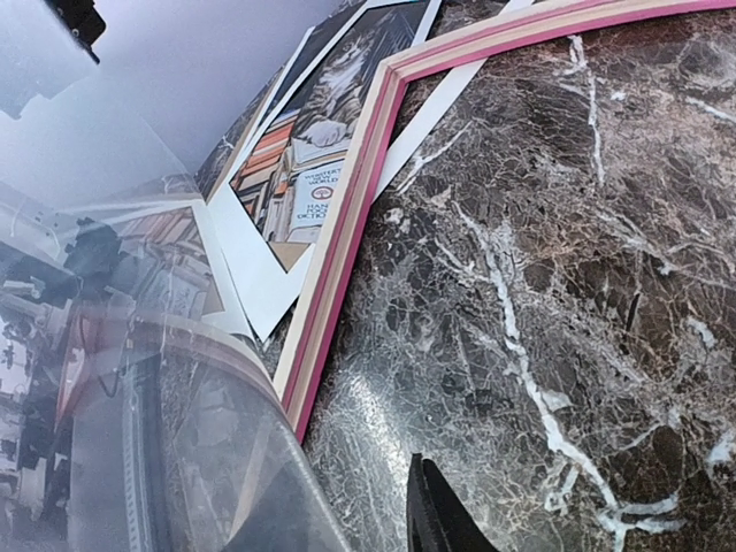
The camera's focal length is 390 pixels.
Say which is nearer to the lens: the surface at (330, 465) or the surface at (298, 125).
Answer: the surface at (330, 465)
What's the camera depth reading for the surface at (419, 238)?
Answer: roughly 23.4 cm
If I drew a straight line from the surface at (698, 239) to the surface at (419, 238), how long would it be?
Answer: roughly 15.5 cm
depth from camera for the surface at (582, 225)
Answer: roughly 16.6 cm
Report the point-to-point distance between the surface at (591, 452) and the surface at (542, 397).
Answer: roughly 3.3 cm
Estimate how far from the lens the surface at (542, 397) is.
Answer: roughly 15.0 cm
